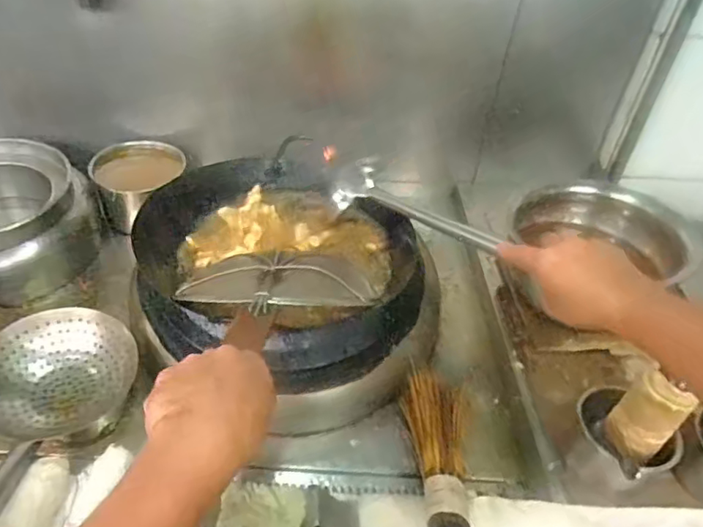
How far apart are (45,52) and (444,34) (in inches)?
32.20

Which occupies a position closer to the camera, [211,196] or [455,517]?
[455,517]

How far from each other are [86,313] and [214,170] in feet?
1.058

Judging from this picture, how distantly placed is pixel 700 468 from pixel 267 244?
0.656 metres

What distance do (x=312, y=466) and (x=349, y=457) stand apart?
0.187 feet

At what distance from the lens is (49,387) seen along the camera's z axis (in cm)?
83.1

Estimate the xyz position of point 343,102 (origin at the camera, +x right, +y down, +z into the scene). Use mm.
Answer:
(-19, -336, 1192)

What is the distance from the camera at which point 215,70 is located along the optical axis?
113.4 centimetres

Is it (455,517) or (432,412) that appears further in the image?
(432,412)

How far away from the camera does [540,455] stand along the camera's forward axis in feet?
2.660

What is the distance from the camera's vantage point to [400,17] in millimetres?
1100

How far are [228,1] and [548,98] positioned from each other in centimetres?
72.6

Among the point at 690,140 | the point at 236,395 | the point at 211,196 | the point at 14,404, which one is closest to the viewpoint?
the point at 236,395

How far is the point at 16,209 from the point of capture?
1.085 m

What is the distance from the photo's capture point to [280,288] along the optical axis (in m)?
0.668

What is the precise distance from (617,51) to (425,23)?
0.379 m

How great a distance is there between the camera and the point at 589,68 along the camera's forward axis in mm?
1213

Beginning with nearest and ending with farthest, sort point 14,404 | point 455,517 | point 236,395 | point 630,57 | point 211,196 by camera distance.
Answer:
1. point 236,395
2. point 455,517
3. point 14,404
4. point 211,196
5. point 630,57

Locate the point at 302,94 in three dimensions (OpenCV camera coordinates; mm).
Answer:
(-102, -350, 1177)

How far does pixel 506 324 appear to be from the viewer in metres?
0.986

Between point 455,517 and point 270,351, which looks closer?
point 455,517

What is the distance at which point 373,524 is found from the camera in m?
0.704

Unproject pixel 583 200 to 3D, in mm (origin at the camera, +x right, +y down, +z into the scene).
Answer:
(395, -107, 1017)
